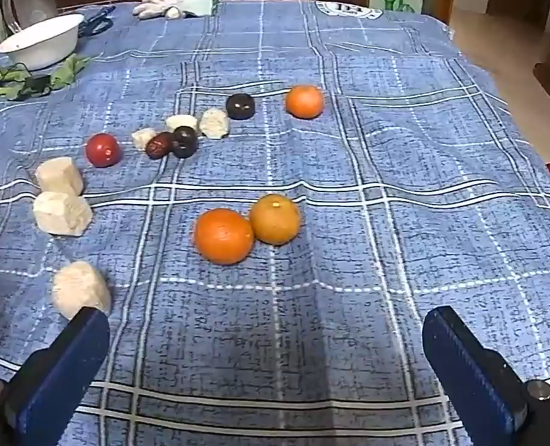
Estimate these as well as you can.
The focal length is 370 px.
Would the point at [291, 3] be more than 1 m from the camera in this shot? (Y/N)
N
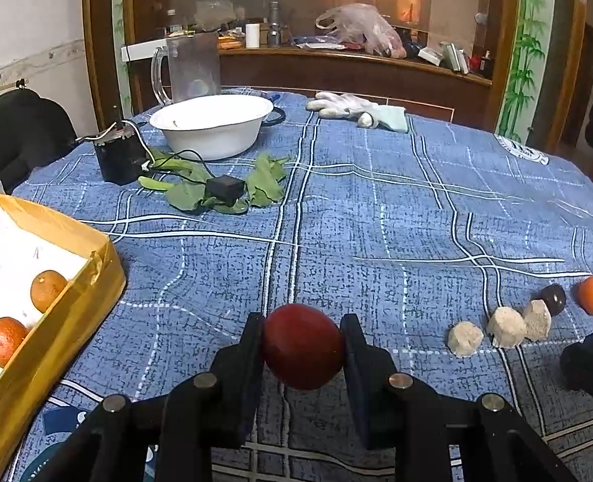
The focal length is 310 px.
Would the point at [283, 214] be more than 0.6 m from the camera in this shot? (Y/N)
N
